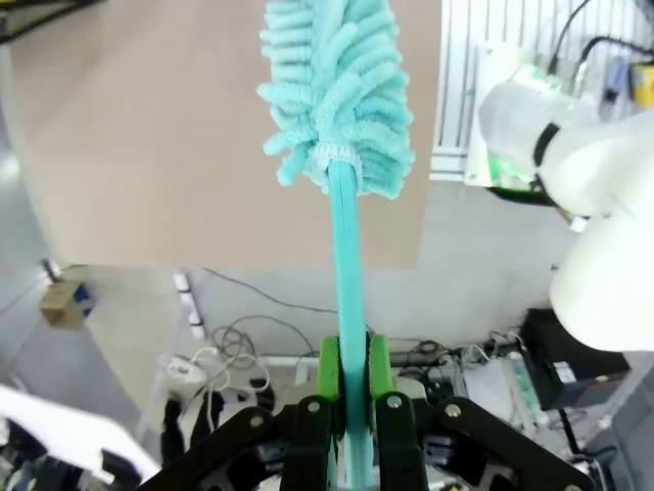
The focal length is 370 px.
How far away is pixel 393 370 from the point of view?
1861 mm

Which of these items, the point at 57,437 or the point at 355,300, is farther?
the point at 57,437

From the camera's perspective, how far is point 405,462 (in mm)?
79

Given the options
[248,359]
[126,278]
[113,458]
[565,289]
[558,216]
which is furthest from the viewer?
[248,359]

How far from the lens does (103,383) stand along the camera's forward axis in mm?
2303

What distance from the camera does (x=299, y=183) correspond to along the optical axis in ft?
1.51

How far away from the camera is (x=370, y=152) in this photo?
0.14m

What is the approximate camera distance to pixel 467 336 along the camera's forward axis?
1.81m

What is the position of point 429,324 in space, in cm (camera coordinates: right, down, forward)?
(49.2, 36.2, 177.2)

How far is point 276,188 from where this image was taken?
1.531ft

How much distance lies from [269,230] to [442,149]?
1.002 ft

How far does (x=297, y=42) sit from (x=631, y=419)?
3663mm

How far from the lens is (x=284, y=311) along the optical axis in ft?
5.91

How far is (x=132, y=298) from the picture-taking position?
1.83 m

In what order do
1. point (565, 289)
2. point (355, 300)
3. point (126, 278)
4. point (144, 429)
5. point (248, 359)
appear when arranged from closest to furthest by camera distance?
point (355, 300) < point (565, 289) < point (144, 429) < point (126, 278) < point (248, 359)

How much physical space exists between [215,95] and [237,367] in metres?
1.93

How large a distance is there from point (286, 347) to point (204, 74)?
172.7 centimetres

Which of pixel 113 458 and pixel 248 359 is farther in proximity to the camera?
pixel 248 359

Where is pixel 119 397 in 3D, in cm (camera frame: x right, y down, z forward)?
(-164.1, 113.1, 240.4)

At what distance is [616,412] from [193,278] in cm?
355.7

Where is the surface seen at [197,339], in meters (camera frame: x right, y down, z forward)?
(-0.738, 0.486, 1.939)

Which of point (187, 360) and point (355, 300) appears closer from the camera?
point (355, 300)

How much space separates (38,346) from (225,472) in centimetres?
267.2
